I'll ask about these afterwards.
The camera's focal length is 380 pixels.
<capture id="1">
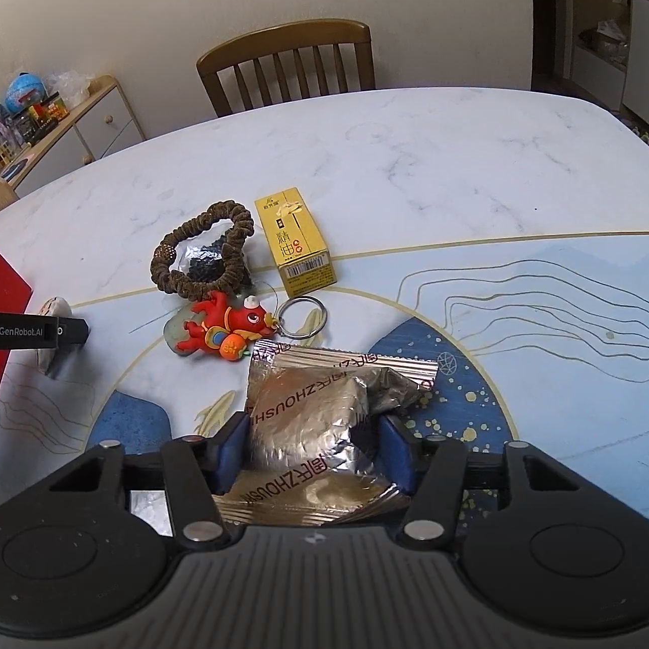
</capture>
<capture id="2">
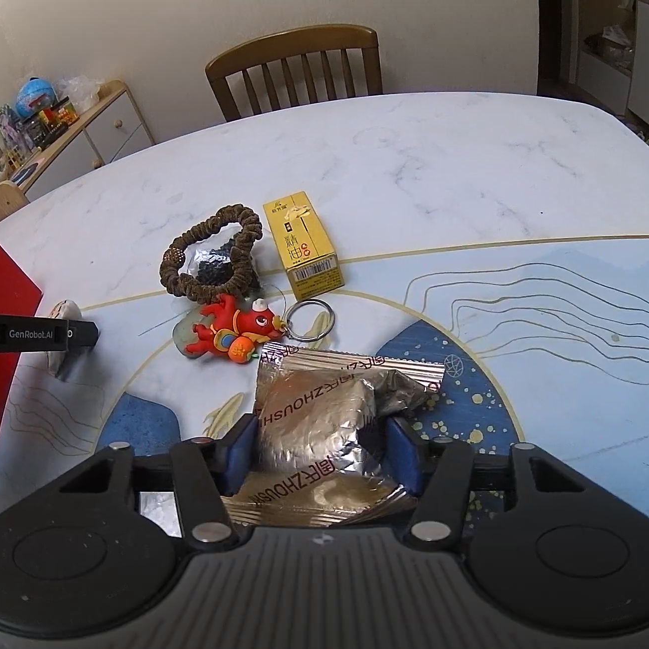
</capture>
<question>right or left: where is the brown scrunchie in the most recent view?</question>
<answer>Left.</answer>
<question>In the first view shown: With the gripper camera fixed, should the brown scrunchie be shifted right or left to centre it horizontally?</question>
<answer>Right.</answer>
